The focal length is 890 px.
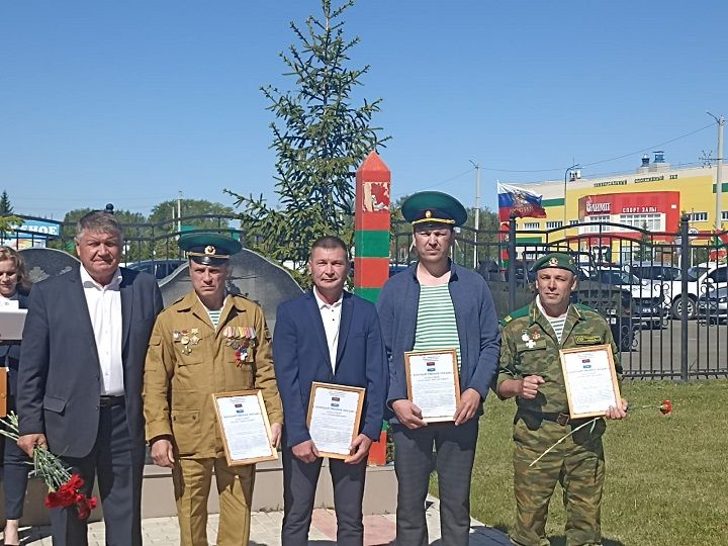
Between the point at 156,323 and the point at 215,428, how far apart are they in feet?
1.97

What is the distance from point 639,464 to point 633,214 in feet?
202

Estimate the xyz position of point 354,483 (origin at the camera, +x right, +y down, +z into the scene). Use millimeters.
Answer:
(-49, 1072, 4520)

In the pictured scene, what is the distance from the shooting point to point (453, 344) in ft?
15.1

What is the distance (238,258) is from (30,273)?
1.77 metres

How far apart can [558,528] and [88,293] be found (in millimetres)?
3781

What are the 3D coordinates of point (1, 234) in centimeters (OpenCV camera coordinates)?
(-335, -36, 821)

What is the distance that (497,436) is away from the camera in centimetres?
945

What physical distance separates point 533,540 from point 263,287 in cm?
356

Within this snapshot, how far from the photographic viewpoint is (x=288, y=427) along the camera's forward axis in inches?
173

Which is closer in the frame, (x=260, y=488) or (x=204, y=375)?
(x=204, y=375)

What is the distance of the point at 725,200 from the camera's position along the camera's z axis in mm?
65312

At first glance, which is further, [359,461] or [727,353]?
[727,353]

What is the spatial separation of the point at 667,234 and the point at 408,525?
920cm

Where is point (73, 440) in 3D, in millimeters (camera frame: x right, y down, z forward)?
(-1386, 798, 4238)

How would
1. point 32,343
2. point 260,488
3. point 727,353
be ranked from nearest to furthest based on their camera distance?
point 32,343 < point 260,488 < point 727,353

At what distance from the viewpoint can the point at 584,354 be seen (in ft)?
15.2

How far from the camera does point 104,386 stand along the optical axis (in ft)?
14.1

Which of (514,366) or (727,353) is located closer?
(514,366)

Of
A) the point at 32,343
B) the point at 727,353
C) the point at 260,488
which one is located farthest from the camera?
the point at 727,353

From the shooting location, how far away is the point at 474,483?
25.0 ft

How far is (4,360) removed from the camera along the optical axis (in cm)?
529

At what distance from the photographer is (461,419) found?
4.48m
